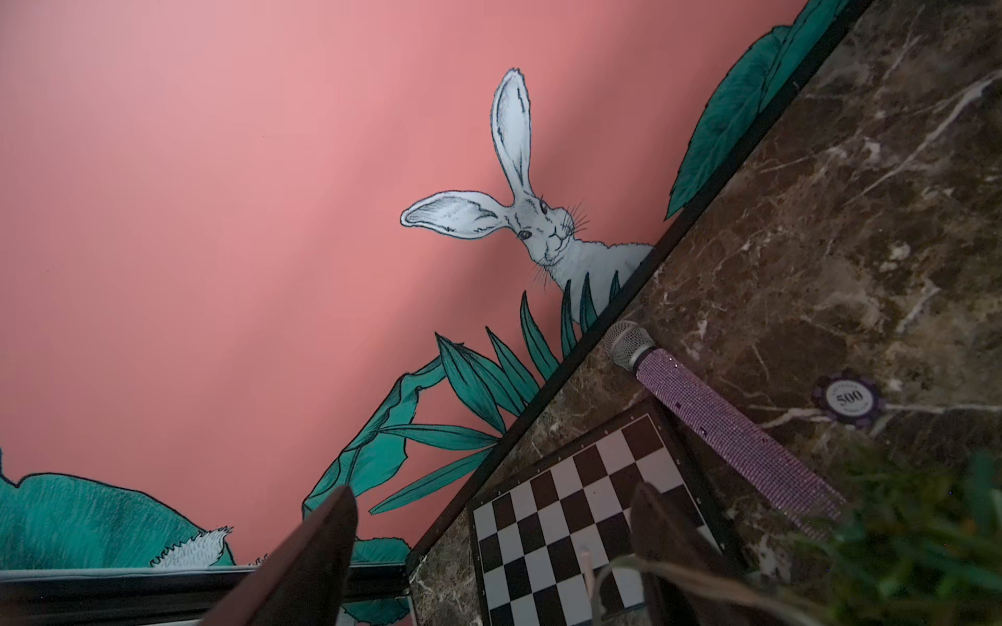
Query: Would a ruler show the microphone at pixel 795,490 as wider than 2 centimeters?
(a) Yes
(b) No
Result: a
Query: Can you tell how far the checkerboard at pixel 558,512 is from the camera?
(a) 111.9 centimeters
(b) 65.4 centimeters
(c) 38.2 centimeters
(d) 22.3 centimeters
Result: c
